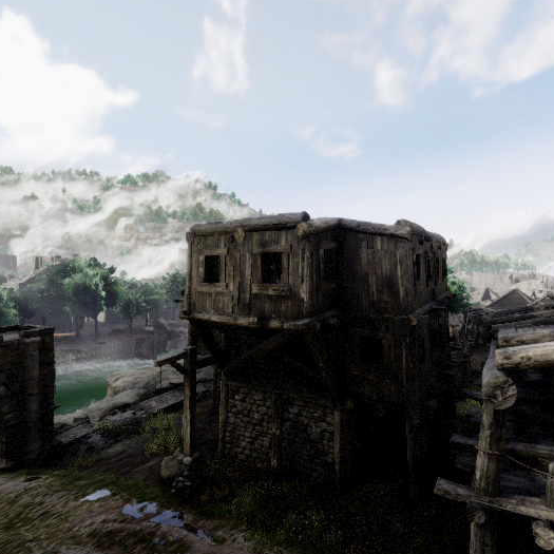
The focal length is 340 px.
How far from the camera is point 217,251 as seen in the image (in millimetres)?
11073

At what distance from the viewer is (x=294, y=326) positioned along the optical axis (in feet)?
28.4

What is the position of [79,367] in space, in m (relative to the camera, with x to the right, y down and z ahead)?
(-24.32, 11.19, 43.94)

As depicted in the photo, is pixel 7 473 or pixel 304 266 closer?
pixel 304 266

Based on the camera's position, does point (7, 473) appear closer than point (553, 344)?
No

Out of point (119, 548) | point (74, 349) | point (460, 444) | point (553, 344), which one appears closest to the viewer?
point (553, 344)

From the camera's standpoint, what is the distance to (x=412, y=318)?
385 inches

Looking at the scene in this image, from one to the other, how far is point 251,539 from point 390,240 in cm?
907

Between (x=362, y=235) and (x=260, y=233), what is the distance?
3.38 metres

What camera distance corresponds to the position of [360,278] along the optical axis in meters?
10.8

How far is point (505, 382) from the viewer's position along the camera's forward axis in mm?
5903

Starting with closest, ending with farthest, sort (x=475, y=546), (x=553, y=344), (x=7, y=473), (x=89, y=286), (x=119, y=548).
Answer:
1. (x=553, y=344)
2. (x=475, y=546)
3. (x=119, y=548)
4. (x=7, y=473)
5. (x=89, y=286)

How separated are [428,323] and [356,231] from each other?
4725 millimetres

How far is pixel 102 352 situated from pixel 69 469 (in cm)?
3855

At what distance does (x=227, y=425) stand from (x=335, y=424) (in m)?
4.70

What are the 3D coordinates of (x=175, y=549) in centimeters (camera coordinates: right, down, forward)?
(-251, 683, 890)

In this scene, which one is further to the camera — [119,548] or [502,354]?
[119,548]

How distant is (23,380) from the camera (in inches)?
622

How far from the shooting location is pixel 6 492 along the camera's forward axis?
12.9 metres

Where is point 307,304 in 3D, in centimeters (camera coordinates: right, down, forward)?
(86, 75, 928)

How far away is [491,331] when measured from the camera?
417 inches

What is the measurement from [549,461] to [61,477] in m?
15.9

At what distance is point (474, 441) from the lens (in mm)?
8468
